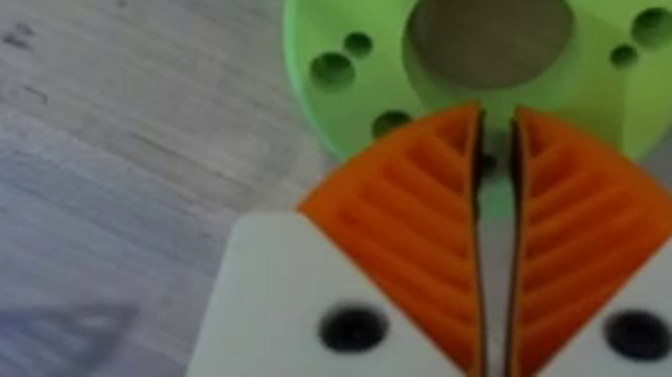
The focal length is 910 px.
Q1. Need the farther of point (331, 13) and point (191, 235) from the camera. Answer in a sentence.
A1. In terms of distance to the camera, between point (331, 13) and point (191, 235) the larger belongs to point (191, 235).

Q2. Which of the two, point (670, 368) or point (36, 26), is further from the camera? Answer in a sentence.
A2. Checking point (670, 368) against point (36, 26), the farther from the camera turns out to be point (36, 26).

